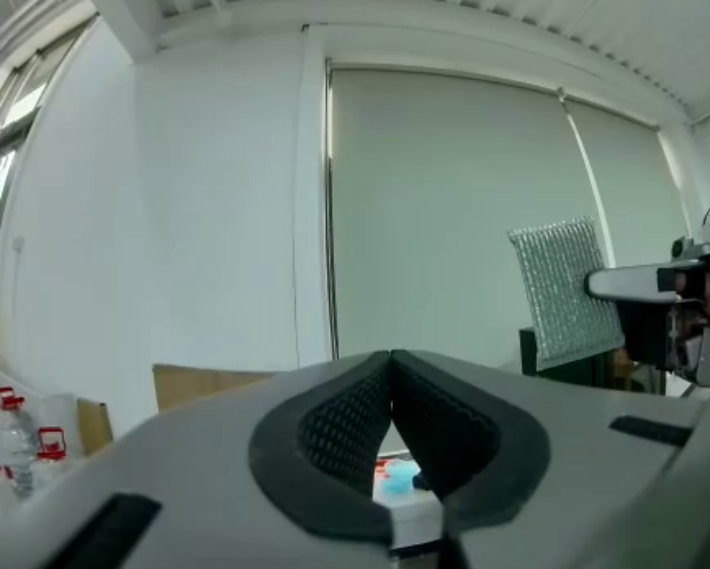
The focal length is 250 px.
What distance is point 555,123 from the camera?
1155 mm

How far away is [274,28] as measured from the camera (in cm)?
92.3

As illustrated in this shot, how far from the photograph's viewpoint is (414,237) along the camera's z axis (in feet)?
3.661

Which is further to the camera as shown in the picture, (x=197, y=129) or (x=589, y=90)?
(x=589, y=90)

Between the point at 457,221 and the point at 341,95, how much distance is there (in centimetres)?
95.7

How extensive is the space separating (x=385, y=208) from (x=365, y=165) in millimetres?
244

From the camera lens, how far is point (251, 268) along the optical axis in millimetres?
910

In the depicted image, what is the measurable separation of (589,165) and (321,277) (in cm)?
192.8

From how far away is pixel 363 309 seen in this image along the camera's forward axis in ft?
3.643

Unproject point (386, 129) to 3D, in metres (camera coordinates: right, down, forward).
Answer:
(0.157, -0.811, 1.126)

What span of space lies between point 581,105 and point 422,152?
5.364 ft

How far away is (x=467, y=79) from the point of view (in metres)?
1.146

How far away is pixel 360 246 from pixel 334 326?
0.376 metres

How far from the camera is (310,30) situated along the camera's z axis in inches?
37.08

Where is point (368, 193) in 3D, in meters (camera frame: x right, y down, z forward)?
(0.062, -0.431, 1.118)

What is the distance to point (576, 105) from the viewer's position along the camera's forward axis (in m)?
1.160

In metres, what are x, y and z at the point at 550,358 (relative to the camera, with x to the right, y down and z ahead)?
(0.176, 0.077, 0.189)

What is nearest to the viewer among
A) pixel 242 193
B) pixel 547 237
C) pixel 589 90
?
pixel 547 237

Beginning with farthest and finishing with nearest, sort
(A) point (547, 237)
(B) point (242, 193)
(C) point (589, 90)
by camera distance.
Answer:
(C) point (589, 90), (B) point (242, 193), (A) point (547, 237)

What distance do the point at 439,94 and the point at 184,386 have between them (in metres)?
1.936

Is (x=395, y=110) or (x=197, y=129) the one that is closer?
(x=197, y=129)

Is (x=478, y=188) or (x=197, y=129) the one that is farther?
(x=478, y=188)

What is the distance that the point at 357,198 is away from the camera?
1117 millimetres
